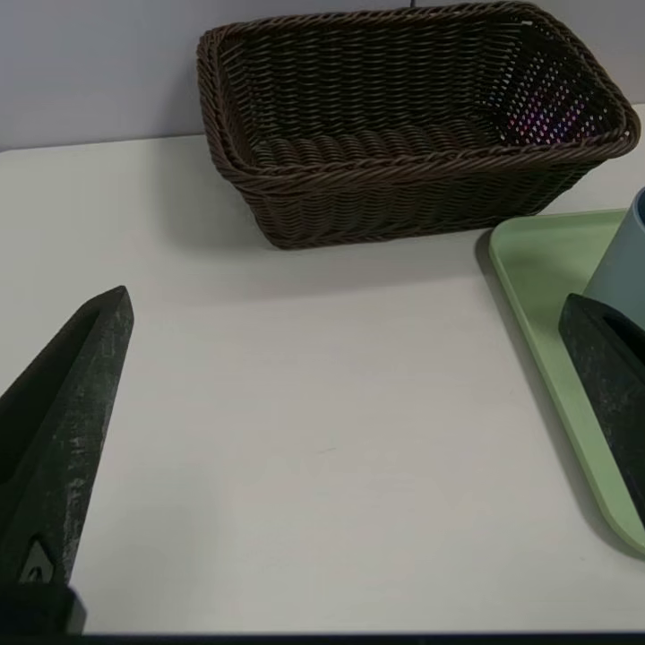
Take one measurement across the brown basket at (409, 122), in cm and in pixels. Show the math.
Actual size ≈ 29.5 cm
Opposite edges: (208, 140), (627, 101)
Size in pixels = sqrt((627 - 208)^2 + (140 - 101)^2) = 421 px
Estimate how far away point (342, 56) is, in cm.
48.6
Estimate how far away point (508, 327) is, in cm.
41.1
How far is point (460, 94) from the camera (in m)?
0.53
